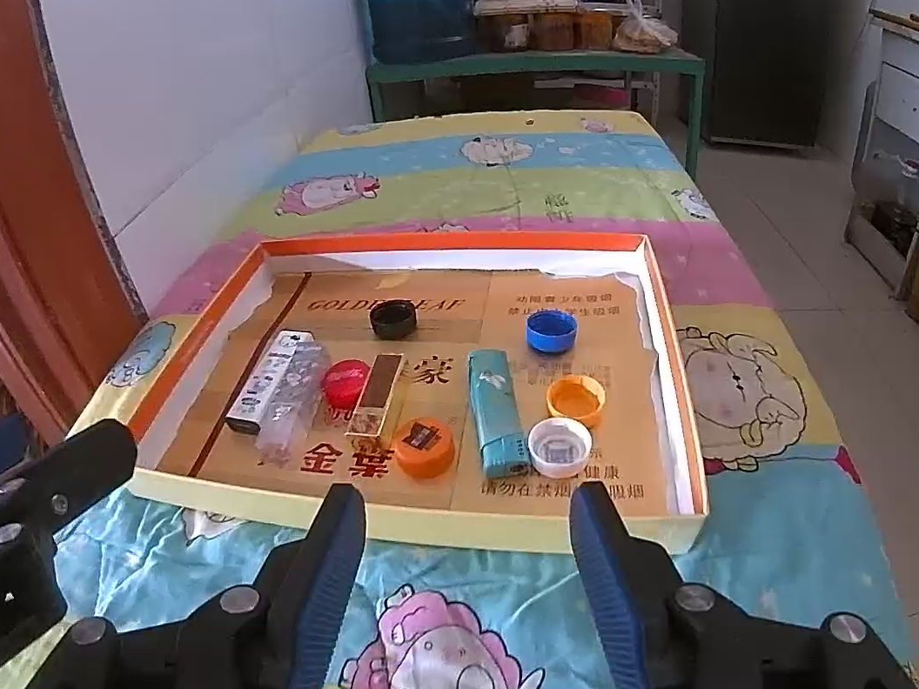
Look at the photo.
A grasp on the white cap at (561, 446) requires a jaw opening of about 31 millimetres.
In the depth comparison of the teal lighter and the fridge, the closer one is the teal lighter.
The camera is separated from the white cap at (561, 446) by 256 millimetres.
